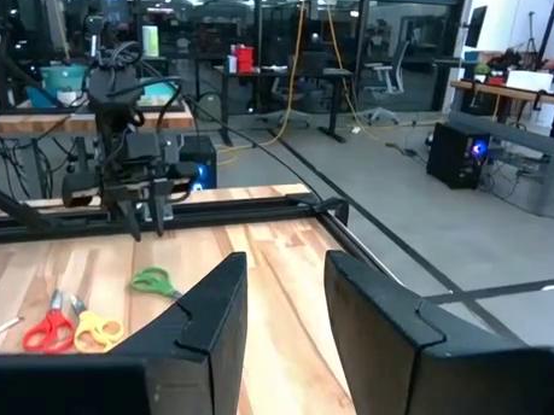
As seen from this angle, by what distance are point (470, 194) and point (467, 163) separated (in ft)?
0.888

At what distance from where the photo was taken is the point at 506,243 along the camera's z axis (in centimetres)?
265.3

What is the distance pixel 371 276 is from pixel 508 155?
4.007 metres

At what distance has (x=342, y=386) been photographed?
0.418 metres

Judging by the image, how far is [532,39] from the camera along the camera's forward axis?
4180 mm

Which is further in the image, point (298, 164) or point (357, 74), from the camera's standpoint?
point (357, 74)

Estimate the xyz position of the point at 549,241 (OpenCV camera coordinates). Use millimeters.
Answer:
(1817, 230, 2703)

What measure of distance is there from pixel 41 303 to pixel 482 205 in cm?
335.0

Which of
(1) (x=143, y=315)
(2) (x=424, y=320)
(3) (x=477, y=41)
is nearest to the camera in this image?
(2) (x=424, y=320)

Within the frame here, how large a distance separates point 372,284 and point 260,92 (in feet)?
17.395

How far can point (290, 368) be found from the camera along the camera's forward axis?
0.436 metres

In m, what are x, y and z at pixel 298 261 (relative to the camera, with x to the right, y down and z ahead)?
(0.034, 0.087, 0.642)

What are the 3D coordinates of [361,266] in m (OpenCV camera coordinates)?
(0.020, 0.014, 0.095)

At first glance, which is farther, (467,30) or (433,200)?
(467,30)

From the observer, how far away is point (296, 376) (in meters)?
0.426

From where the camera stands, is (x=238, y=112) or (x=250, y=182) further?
(x=238, y=112)

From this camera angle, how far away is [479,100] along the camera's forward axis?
3.659m

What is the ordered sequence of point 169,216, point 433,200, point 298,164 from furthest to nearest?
point 298,164, point 433,200, point 169,216

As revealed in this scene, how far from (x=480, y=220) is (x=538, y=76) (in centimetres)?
120.2

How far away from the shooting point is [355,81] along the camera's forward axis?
5290 millimetres

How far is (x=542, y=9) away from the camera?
4.087 m

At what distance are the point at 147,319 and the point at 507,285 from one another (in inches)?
87.60

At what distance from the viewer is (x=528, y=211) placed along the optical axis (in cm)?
316.3
